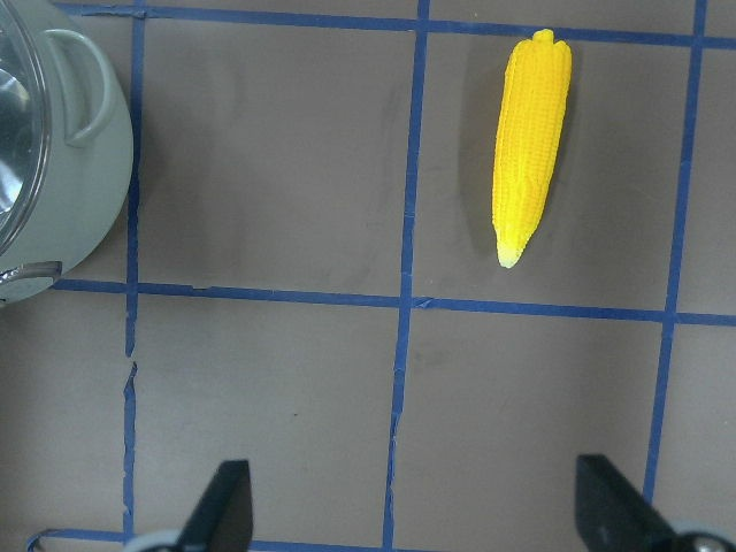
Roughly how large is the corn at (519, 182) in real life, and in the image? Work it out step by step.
True size ≈ 18.9 cm
Opposite edges: (505, 267), (545, 29)
Size in pixels = √((545 - 505)² + (267 - 29)²) = 241 px
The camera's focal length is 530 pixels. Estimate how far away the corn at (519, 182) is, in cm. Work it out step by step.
Depth = focal length × true size / size in pixels = 530 × 18.9 / 241 = 41.6 cm
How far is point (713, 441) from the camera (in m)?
0.48
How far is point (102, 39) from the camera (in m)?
0.45
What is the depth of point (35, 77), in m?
0.32
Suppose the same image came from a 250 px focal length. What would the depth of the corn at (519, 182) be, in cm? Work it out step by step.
Depth = focal length × true size / size in pixels = 250 × 18.9 / 241 = 19.6 cm
